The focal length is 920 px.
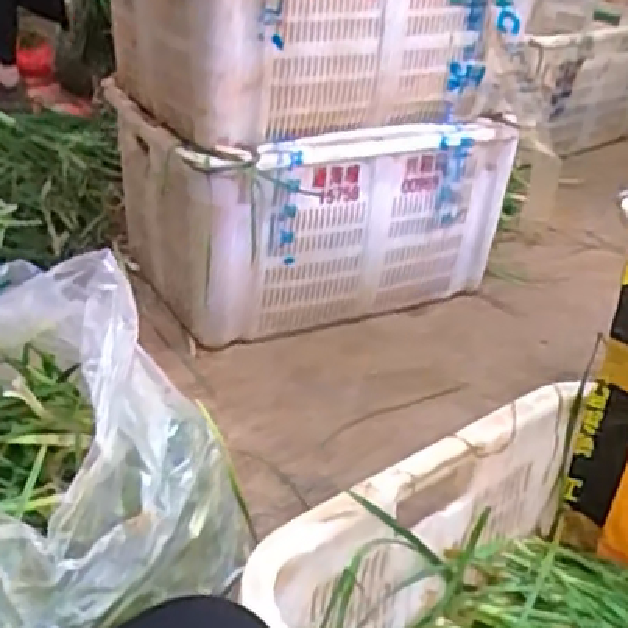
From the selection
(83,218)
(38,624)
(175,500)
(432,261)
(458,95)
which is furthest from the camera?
(83,218)

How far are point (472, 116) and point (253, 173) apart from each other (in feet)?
1.443

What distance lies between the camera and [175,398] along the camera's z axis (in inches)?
28.90

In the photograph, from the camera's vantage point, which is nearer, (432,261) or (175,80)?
(175,80)

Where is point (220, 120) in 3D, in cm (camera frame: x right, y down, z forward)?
(-14.4, -29.8, 140.5)

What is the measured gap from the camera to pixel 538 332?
182.7 centimetres

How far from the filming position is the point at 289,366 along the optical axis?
164.5cm

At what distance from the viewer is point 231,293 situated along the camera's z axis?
1609 millimetres

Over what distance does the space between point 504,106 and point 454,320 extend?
431mm

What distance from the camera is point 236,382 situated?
1668 mm

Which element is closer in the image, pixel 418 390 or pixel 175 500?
pixel 175 500

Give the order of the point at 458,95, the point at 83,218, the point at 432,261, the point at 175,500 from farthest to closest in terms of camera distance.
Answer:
the point at 83,218 > the point at 432,261 > the point at 458,95 > the point at 175,500

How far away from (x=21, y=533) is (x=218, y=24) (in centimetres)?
93.2

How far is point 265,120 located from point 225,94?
0.083m

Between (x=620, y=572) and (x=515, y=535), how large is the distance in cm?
10.4

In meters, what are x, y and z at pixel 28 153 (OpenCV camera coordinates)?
(-0.651, -0.366, 2.073)

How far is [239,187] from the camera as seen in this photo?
144.9 cm

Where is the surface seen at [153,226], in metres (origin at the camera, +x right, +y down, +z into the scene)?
(-0.296, -0.161, 1.685)

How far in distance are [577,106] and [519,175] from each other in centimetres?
59.1

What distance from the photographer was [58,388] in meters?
0.842

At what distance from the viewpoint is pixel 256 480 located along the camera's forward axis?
134.8cm

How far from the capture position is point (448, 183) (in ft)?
5.492

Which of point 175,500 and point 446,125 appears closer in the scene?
point 175,500
